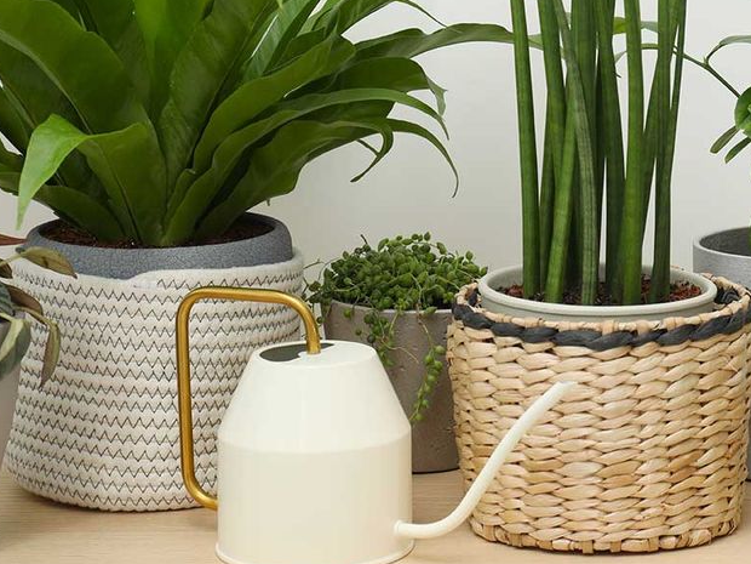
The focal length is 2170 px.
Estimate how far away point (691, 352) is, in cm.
149.3
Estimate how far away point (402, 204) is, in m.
1.955
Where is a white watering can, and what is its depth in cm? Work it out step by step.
Position in the image: (317, 454)
Edge pixels: (177, 380), (457, 525)
Span in pixels = √((457 - 177)² + (525 - 380)²) = 315 px
Real span ≈ 21.4 cm
Depth = focal length × real span / span in pixels = 2170 × 21.4 / 315 = 147.4 cm
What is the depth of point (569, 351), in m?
1.479
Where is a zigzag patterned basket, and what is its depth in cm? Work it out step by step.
Position in the image: (132, 381)
Edge pixels: (21, 484), (301, 260)
Span in pixels = √((301 - 21)² + (484 - 260)²) = 359 px
Real span ≈ 25.9 cm
Depth = focal length × real span / span in pixels = 2170 × 25.9 / 359 = 156.6 cm
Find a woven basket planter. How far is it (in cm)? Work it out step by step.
Position in the image: (608, 425)
Edge pixels: (453, 419), (745, 431)
Span in pixels = √((745 - 453)² + (431 - 419)²) = 292 px
Real span ≈ 20.2 cm
Depth = focal length × real span / span in pixels = 2170 × 20.2 / 292 = 150.1 cm
